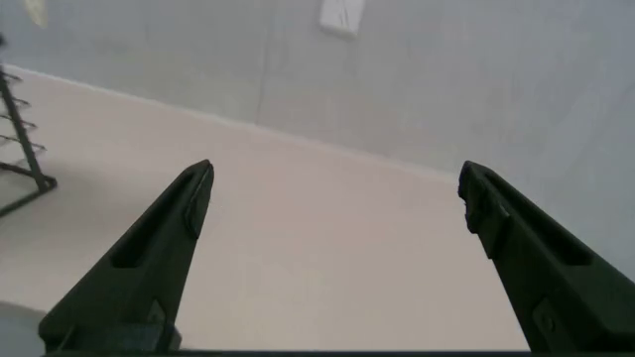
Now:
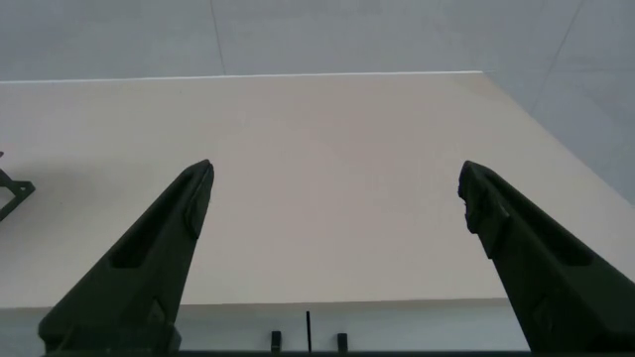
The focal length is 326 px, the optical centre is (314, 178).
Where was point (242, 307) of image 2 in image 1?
out of view
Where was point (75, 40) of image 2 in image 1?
[135, 60]
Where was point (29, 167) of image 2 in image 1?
[58, 163]
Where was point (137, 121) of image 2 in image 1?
[168, 147]
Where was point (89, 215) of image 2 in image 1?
[100, 226]
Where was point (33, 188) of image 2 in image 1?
[55, 185]
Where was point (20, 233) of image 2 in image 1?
[30, 226]
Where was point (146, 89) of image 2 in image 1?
[183, 120]
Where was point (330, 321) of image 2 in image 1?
out of view
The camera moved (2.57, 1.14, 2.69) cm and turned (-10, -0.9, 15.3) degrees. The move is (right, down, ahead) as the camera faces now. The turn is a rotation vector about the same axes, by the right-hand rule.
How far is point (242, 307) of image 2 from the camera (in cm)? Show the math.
Match in image 1: out of view, so can't triangulate
Depth by eye ≈ 31.8 cm
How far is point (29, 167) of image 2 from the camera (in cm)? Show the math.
Match in image 1: (58, 163)
Lens distortion: small
Corrected for the turn = (58, 163) rotated by (10, 0.9, -15.3) degrees = (62, 174)
Disparity in x = 62 - 29 = 33 px
Pixels from centre = 62 - 314 = -252 px
Depth = (focal length * move right - pixels from centre * move ahead) / disparity = (326 * 2.57 - (-252) * 2.69) / 33 = (837.82 - (-677.88)) / 33 = 1515.7 / 33 = 45.9 cm
